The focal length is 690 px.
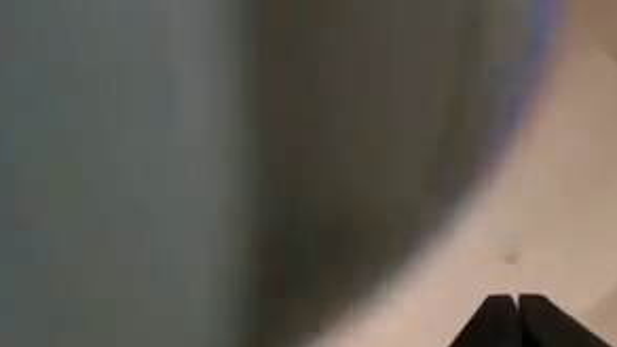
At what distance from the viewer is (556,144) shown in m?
0.23

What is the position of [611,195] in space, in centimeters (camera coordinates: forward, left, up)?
(22.8, -10.7, -0.7)

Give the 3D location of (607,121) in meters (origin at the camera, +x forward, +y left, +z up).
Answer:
(0.221, -0.102, 0.018)

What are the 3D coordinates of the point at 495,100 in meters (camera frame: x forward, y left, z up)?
(0.236, -0.066, 0.026)

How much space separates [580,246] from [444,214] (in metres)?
0.05

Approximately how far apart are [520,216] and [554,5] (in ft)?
0.25

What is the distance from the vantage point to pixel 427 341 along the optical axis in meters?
0.28

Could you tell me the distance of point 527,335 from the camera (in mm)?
84

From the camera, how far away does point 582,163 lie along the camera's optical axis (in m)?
0.23

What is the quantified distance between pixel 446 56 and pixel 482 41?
0.01 metres

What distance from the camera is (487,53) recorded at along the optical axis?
0.23 m

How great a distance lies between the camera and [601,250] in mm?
235

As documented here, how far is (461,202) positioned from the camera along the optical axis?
255mm

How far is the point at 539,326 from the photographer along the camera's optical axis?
0.280 feet

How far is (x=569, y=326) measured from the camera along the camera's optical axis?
85 millimetres
